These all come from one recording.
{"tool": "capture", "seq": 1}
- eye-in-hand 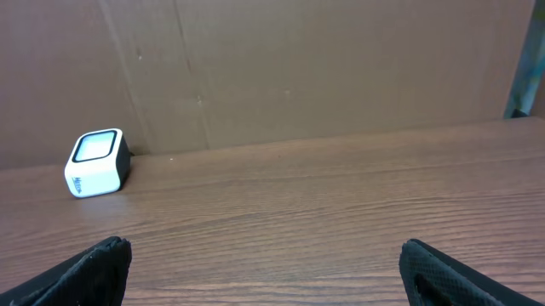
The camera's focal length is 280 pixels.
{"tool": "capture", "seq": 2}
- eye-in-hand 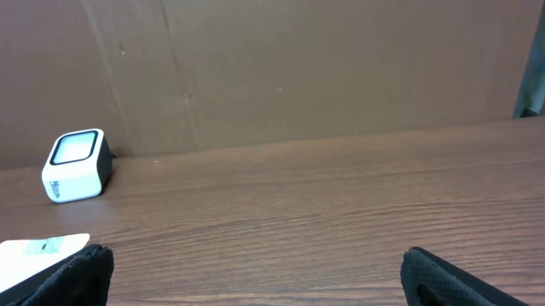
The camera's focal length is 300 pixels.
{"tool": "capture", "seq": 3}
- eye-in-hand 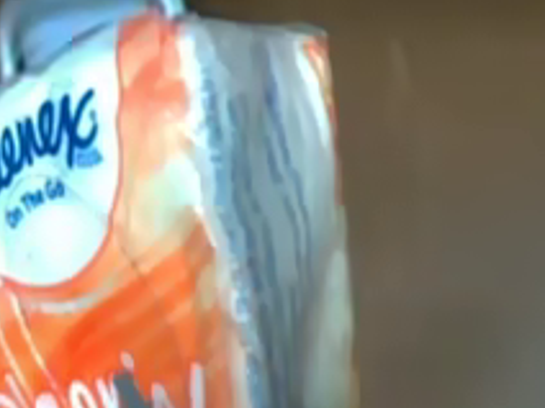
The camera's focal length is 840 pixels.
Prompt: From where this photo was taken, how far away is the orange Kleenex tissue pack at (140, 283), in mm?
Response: roughly 92 mm

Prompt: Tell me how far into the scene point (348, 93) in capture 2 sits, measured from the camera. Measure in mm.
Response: roughly 605 mm

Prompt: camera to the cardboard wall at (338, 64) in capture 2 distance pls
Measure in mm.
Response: roughly 581 mm

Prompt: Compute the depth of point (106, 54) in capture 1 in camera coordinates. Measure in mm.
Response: roughly 567 mm

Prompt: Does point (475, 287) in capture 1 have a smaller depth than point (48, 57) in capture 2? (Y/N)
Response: Y

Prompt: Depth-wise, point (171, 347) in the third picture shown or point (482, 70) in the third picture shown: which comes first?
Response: point (171, 347) in the third picture shown

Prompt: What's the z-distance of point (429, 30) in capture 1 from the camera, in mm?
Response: roughly 551 mm

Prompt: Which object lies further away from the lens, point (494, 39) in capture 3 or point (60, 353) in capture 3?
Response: point (494, 39) in capture 3

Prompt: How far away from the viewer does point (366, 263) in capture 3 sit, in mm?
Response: roughly 378 mm

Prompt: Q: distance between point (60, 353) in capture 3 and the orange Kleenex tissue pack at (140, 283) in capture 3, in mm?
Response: roughly 17 mm

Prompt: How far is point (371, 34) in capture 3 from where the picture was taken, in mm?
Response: roughly 424 mm

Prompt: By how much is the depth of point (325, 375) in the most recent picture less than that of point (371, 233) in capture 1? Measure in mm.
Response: 249 mm

